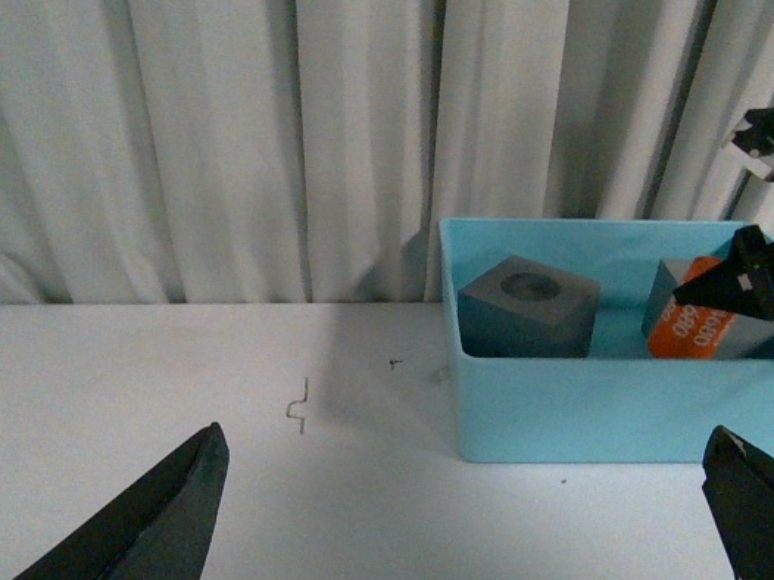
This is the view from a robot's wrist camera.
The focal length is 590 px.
how far sideways is the orange cylinder at pixel (x=699, y=329) from the tool tip -> 22.6 cm to the right
What's the remaining forward stroke to the orange cylinder at pixel (x=699, y=329)? -> 31.0 cm
